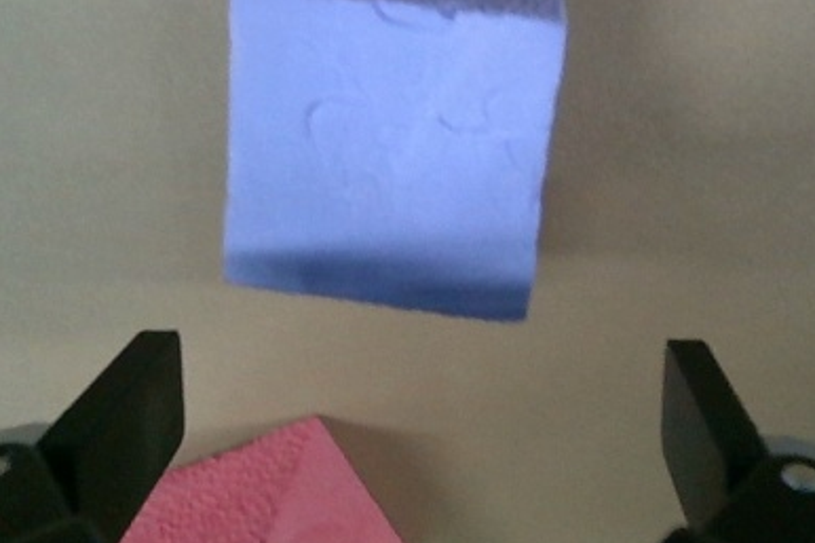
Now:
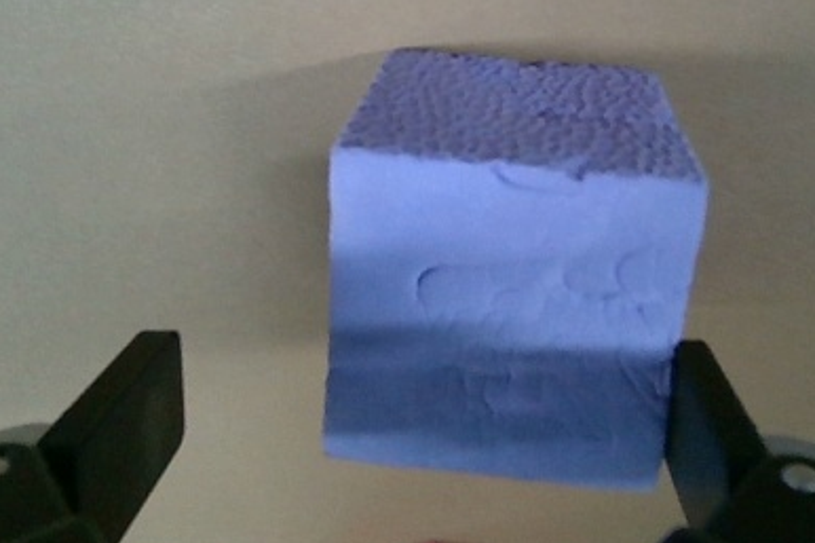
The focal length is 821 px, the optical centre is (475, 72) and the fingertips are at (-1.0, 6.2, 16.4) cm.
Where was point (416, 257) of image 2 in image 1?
[306, 89]
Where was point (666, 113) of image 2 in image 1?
out of view
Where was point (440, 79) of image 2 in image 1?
out of view
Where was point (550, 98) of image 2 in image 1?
out of view
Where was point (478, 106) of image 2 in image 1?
out of view
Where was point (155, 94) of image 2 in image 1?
out of view
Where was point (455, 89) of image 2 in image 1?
out of view
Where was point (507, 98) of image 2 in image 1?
out of view
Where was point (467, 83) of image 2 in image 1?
out of view
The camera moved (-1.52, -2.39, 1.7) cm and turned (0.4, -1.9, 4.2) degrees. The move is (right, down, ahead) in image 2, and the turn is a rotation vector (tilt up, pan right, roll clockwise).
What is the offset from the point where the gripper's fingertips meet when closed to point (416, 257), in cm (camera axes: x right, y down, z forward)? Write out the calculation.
Same point in image 1: (306, 89)
Lens distortion: small
With the camera's turn undone = (306, 89) rotated by (-0.4, 1.9, -4.2) degrees = (336, 106)
Parallax in y = 106 - 257 = -151 px
Pixels from centre = 106 - 72 = 34 px
Depth = (focal length * move down - pixels from centre * move ahead) / parallax = (821 * (-2.39) - 34 * 1.7) / (-151) = (-1962.19 - 57.8) / (-151) = -2019.99 / (-151) = 13.4 cm
Right of the camera = (x - centre x) * depth / focal length = (416 - 475) * 13.4 / 821 = -1.0 cm
Down from the camera = (y - centre y) * depth / focal length = (257 - 72) * 13.4 / 821 = 3.0 cm
Offset = (right, down, depth) - fingertips = (-1.0, 3.0, 13.4) - (-1.0, 6.2, 16.4) = (0.0, -3.2, -3.0) cm
If I closed now, would that point be between the fingertips? no
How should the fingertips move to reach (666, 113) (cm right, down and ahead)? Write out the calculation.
Same point in image 1: out of view, so can't triangulate
Depth by eye: about 15.3 cm
Right of the camera = (x - centre x) * depth / focal length = (666 - 475) * 15.3 / 821 = 3.6 cm
Down from the camera = (y - centre y) * depth / focal length = (113 - 72) * 15.3 / 821 = 0.8 cm
Offset = (right, down, depth) - fingertips = (3.6, 0.8, 15.3) - (-1.0, 6.2, 16.4) = (4.6, -5.4, -1.1) cm
If I closed now, would that point be between the fingertips? no
